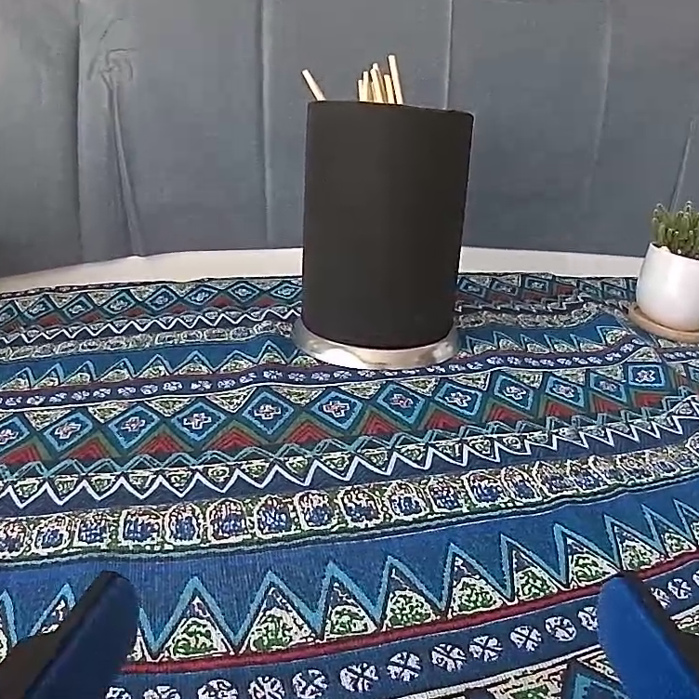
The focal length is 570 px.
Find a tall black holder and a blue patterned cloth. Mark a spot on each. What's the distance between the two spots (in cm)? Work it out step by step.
Tall black holder: pixel (388, 230), depth ≈ 32.6 cm
Blue patterned cloth: pixel (274, 481), depth ≈ 25.0 cm
Offset across the image ≈ 14.9 cm
Depth offset = 32.6 - 25.0 = 7.6 cm
Total distance = sqrt(offset across the image^2 + depth offset^2) = sqrt(14.9^2 + 7.6^2) = 16.7 cm
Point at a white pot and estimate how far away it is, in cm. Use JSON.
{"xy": [679, 281], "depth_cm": 43.6}
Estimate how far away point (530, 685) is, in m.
0.160
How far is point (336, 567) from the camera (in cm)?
20.5
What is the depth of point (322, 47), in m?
0.509
